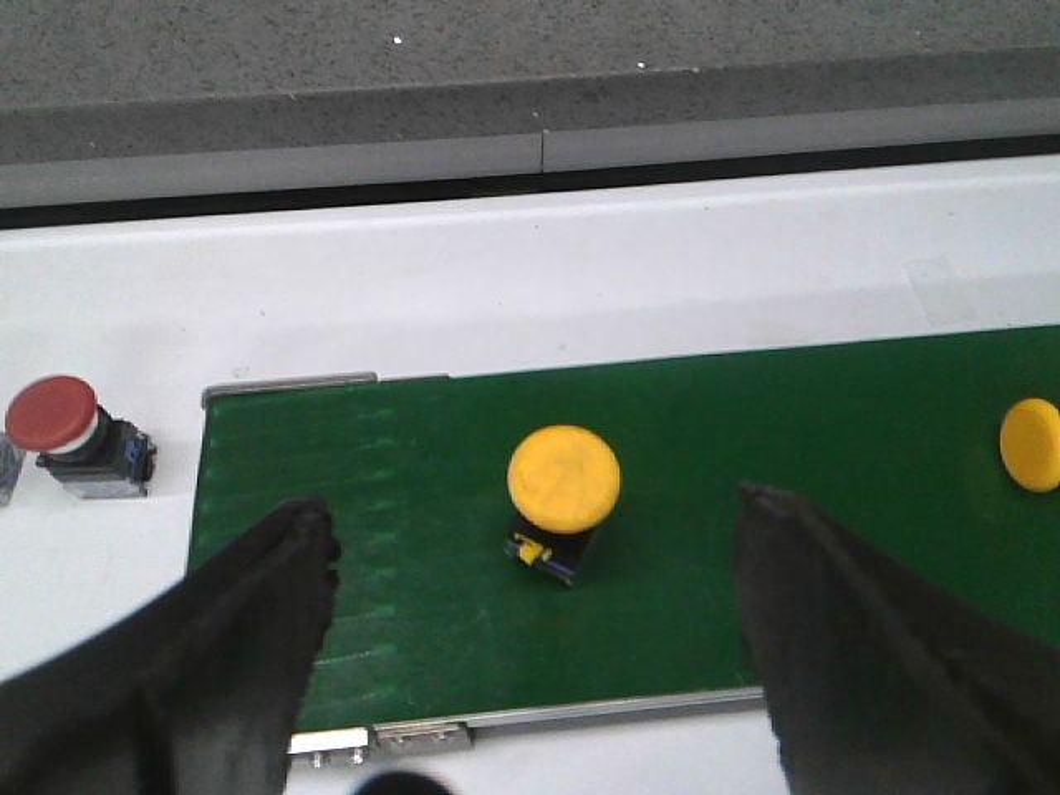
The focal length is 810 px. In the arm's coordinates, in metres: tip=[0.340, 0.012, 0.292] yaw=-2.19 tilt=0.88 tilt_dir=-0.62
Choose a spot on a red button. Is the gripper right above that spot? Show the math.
Red button: pixel (53, 413)
Going straight down, the gripper lands at: (498, 759)
Error right in the picture ≈ -0.202 m
Error up in the picture ≈ 0.129 m
Picture right, in the arm's axes = (cos(yaw), sin(yaw)) = (cos(-2.19), sin(-2.19)) = (-0.580, -0.814)
Picture up, in the arm's axes = (-sin(yaw), cos(yaw)) = (0.814, -0.580)
Move = error right · picture right + error up · picture up = -0.202 · (-0.580, -0.814) + 0.129 · (0.814, -0.580) = (0.222, 0.090) m
Goal = tip + move = (0.340, 0.012) + (0.222, 0.090) = (0.562, 0.102) m
Distance to move = √(0.222² + 0.090²) = 0.240 m
Lined up (within 0.02 m)? 0.240 ≥ 0.02, so no
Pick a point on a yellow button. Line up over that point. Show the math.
Yellow button: pixel (565, 479)
Going straight down, the gripper lands at: (498, 759)
Error right in the picture ≈ 0.019 m
Error up in the picture ≈ 0.080 m
Picture right, in the arm's axes = (cos(yaw), sin(yaw)) = (cos(-2.19), sin(-2.19)) = (-0.580, -0.814)
Picture up, in the arm's axes = (-sin(yaw), cos(yaw)) = (0.814, -0.580)
Move = error right · picture right + error up · picture up = 0.019 · (-0.580, -0.814) + 0.080 · (0.814, -0.580) = (0.054, -0.062) m
Goal = tip + move = (0.340, 0.012) + (0.054, -0.062) = (0.394, -0.050) m
Distance to move = √(0.054² + (-0.062)²) = 0.082 m
Lined up to begin with (within 0.02 m)? 0.082 ≥ 0.02, so no
